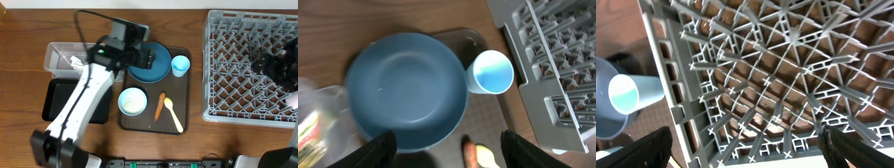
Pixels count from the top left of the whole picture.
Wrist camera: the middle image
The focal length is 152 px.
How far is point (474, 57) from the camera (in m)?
0.35
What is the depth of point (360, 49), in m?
0.29
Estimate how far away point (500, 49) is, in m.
0.37
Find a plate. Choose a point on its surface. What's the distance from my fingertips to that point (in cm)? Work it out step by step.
Where the fingertips would meet: at (446, 138), depth: about 9.5 cm
Plate: at (407, 89), depth: about 30.0 cm
Forward = object depth - fingertip depth = 30.0 - 9.5 = 20.5 cm
Right of the fingertips: about -7.9 cm
Down from the fingertips: about -2.5 cm
Distance = sqrt(forward^2 + right^2 + down^2) = sqrt(20.5^2 + (-7.9)^2 + (-2.5)^2) = 22.1 cm
